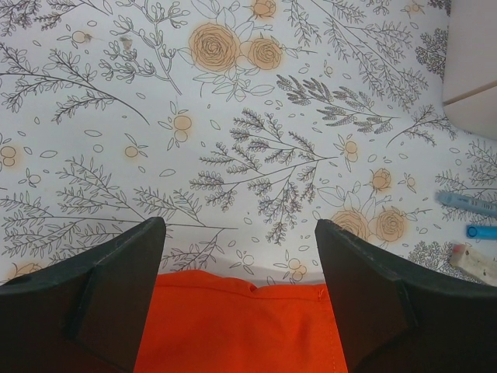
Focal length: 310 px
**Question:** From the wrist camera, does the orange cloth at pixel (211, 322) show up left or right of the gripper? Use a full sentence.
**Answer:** Aligning the TCP with the orange cloth at pixel (211, 322) requires a shift to the left.

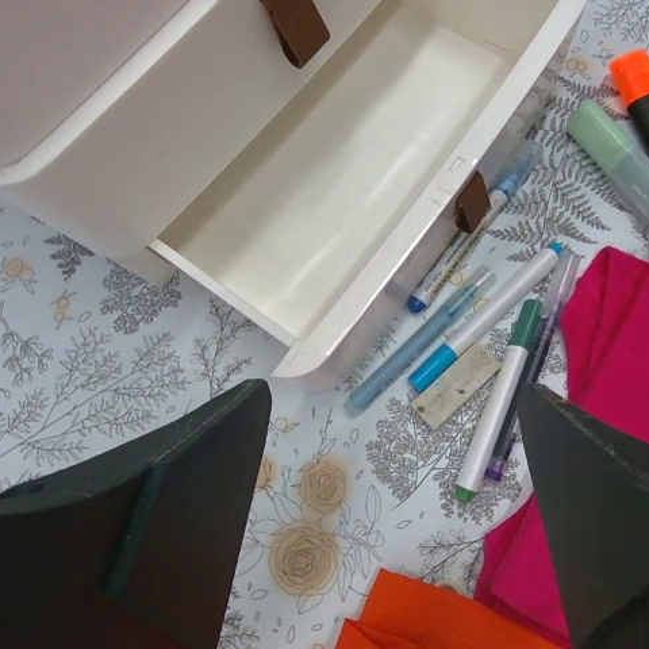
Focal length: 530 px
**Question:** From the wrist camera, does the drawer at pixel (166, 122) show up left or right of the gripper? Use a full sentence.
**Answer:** Aligning the TCP with the drawer at pixel (166, 122) requires a shift to the left.

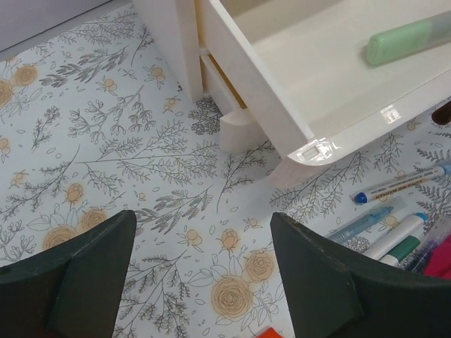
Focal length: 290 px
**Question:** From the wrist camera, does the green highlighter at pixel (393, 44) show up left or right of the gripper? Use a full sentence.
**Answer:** Aligning the TCP with the green highlighter at pixel (393, 44) requires a shift to the right.

